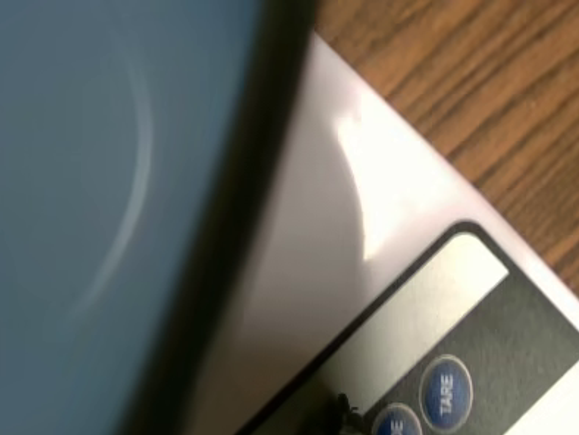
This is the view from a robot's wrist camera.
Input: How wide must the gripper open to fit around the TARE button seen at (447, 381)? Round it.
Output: 1 centimetre
